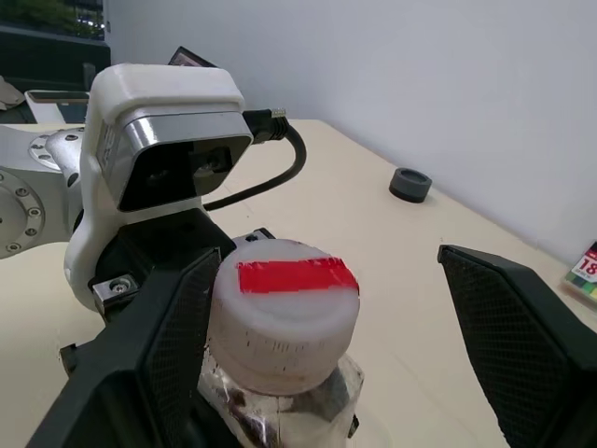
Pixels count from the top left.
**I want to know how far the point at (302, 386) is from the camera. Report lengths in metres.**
It's about 0.104 metres away.

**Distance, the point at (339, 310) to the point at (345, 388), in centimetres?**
~4.4 centimetres

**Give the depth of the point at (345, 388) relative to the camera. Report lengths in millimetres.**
About 126 millimetres from the camera.

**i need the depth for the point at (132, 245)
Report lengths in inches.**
The point at (132, 245) sits about 5.7 inches away.

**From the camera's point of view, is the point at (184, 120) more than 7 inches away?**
Nope.

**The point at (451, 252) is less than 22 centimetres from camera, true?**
Yep.

